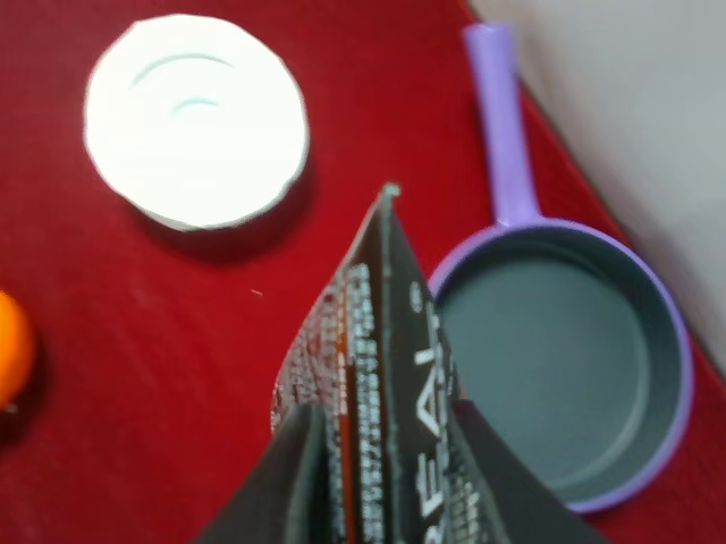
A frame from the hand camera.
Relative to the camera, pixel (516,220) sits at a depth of 35.8cm.
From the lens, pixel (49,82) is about 37.4cm away.
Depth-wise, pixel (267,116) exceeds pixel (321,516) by 26.9cm.
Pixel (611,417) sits 38.4cm from the camera.
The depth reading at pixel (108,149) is 33.5cm.
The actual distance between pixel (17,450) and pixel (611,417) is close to 31.3cm.
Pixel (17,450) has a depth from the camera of 35.0cm.
